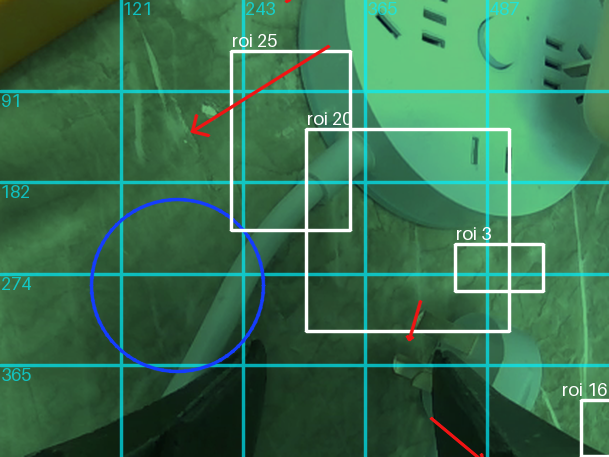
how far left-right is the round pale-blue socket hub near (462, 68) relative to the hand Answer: right 31 millimetres
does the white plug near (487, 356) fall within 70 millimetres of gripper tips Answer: yes
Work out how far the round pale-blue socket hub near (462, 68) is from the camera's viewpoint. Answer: about 153 millimetres
